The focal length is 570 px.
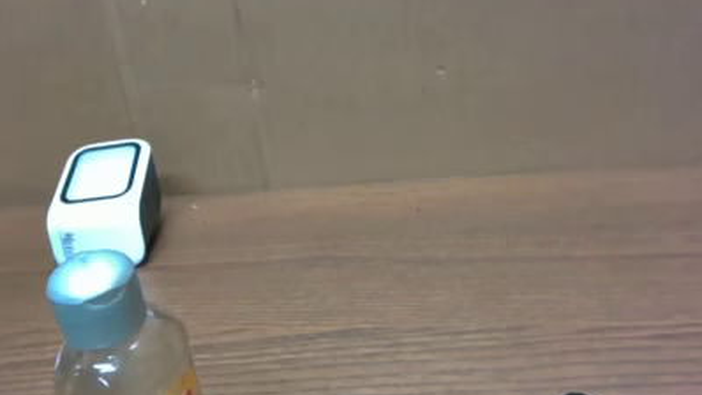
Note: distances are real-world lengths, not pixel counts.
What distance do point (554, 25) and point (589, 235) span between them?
200mm

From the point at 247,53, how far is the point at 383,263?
0.266 m

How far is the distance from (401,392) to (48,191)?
55.2 centimetres

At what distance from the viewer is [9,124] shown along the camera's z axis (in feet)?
2.139

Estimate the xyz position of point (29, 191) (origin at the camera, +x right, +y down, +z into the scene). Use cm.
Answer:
(-41.7, -0.9, 69.3)

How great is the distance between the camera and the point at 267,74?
59.9 cm

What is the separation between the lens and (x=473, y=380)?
0.357 metres

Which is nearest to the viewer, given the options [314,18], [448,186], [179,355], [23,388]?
[179,355]

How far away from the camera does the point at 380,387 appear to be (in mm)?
355

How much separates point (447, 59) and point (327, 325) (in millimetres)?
302

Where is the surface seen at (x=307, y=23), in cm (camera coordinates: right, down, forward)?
(-4.5, -17.3, 57.4)

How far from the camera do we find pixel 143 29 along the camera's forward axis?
58.6 cm

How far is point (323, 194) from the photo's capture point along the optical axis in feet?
2.043

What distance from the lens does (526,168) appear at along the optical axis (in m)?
0.626

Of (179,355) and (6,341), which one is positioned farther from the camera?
(6,341)

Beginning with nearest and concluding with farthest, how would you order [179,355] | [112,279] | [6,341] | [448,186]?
[112,279] → [179,355] → [6,341] → [448,186]

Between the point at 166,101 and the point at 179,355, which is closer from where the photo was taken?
the point at 179,355

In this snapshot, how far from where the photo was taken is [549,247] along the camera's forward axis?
1.603 feet

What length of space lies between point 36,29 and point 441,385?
557mm

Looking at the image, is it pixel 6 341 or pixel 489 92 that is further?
pixel 489 92

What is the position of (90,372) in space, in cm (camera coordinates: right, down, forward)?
(-9.5, 6.5, 19.8)

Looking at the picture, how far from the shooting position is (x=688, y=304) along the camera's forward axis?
16.11 inches

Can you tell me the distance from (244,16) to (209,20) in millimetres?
38
